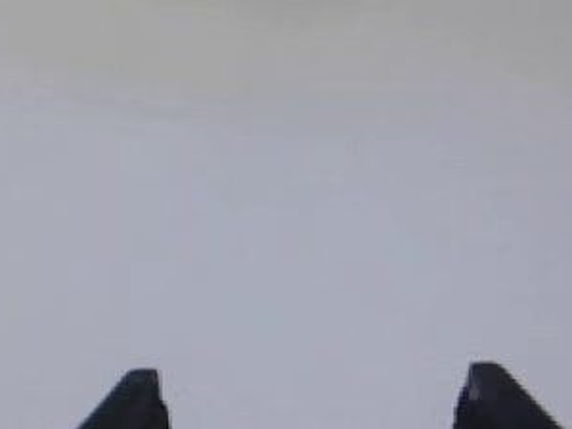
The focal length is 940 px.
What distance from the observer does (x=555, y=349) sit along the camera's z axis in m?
0.377

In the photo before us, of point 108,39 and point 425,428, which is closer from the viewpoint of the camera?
point 425,428

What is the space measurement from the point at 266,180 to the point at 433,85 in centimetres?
10.3

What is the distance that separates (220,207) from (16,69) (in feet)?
0.432

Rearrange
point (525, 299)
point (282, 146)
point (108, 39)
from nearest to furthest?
point (525, 299) < point (282, 146) < point (108, 39)

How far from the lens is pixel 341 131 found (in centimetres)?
44.5

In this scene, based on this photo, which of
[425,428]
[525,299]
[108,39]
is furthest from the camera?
[108,39]

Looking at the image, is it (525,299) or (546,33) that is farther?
(546,33)

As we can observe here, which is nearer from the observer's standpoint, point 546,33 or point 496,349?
point 496,349

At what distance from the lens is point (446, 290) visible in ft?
1.289

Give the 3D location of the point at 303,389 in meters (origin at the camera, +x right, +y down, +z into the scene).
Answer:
(0.007, 0.068, 0.364)

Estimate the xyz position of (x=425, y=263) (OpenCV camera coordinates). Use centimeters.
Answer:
(6.0, 2.1, 40.1)

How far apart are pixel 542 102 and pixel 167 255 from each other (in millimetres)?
200

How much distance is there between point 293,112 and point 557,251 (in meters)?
0.140

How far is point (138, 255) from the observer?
399mm

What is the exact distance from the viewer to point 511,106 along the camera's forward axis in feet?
1.499

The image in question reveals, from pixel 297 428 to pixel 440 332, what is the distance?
0.236ft

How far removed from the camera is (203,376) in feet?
1.201

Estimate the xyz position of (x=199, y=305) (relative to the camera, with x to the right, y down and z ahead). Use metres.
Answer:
(-0.035, 0.037, 0.385)

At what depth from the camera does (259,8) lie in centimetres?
49.5

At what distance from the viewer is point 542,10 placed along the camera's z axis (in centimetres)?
49.9

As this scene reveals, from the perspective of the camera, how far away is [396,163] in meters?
0.433

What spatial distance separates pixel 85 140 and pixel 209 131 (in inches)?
2.25
